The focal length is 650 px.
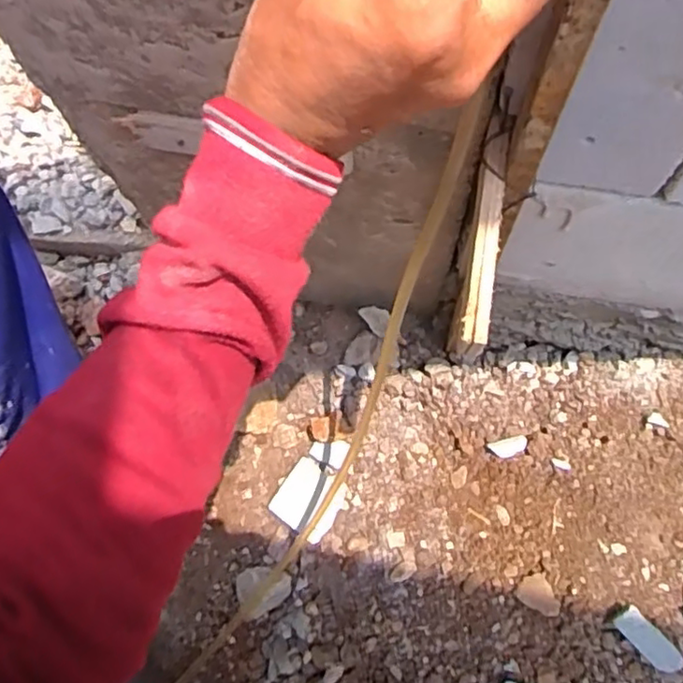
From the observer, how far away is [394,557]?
0.704m

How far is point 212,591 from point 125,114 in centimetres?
52.8

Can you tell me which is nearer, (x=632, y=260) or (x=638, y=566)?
(x=632, y=260)

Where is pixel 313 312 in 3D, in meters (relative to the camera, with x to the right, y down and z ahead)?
(-0.035, -0.037, 0.828)

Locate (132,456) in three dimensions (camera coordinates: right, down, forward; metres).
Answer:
(-0.084, 0.046, 0.262)

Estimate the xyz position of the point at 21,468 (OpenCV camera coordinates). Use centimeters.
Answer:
(-14.0, 5.6, 28.9)

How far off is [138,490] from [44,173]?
0.764 metres

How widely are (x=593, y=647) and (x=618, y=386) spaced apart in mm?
268

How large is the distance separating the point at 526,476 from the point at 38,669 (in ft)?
1.825

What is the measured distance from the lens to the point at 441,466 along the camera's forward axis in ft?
2.399

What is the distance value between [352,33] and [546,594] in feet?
1.919

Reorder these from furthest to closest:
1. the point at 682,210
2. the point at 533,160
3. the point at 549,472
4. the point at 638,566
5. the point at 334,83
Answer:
the point at 549,472, the point at 638,566, the point at 682,210, the point at 533,160, the point at 334,83

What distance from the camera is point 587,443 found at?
694 millimetres

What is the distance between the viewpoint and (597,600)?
2.028ft

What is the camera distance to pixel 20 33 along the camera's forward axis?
0.405 metres

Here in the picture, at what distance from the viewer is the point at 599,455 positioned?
2.254 ft

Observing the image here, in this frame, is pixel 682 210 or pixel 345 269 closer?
pixel 682 210

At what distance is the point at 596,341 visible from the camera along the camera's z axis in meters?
0.704

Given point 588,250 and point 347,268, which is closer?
point 588,250

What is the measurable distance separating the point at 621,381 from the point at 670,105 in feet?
1.313

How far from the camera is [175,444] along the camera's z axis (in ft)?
0.879

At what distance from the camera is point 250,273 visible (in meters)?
0.249

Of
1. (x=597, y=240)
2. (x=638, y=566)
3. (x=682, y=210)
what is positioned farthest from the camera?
(x=638, y=566)
